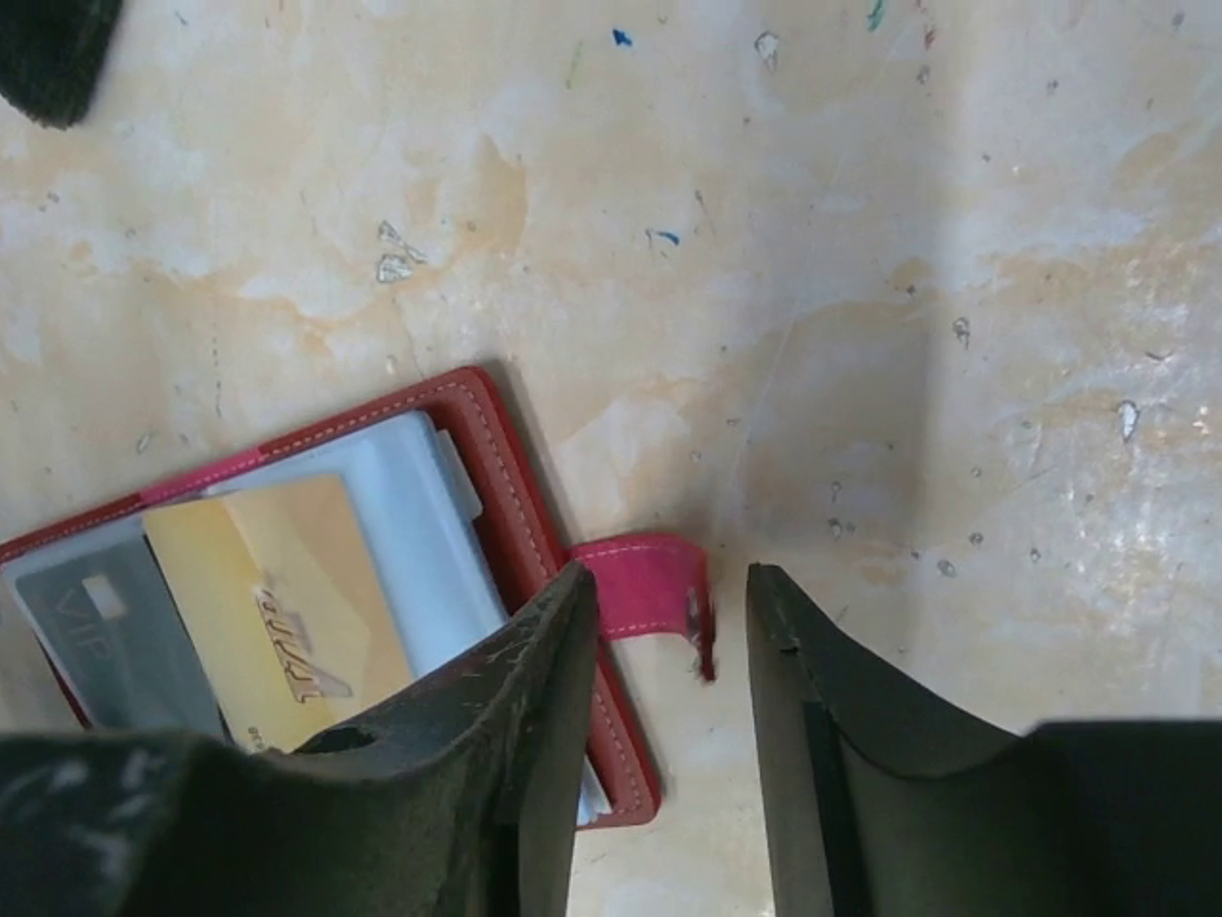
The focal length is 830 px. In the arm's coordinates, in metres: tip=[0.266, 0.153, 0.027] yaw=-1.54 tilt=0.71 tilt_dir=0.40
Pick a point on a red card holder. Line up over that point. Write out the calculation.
Red card holder: pixel (648, 568)
Where the gripper would land: (694, 557)
Offset right in the image ≈ -0.009 m
Offset up in the image ≈ -0.003 m
Image right, in the arm's axes = (cos(yaw), sin(yaw)) = (cos(-1.54), sin(-1.54)) = (0.031, -1.000)
Image up, in the arm's axes = (-sin(yaw), cos(yaw)) = (1.000, 0.031)
Move = offset right · image right + offset up · image up = -0.009 · (0.031, -1.000) + (-0.003) · (1.000, 0.031) = (-0.003, 0.009) m
Goal = tip + move = (0.266, 0.153) + (-0.003, 0.009) = (0.263, 0.162) m
Length of the move = √((-0.003)² + 0.009²) = 0.009 m
Lined up before moving (within 0.02 m)? 0.009 < 0.02, so yes
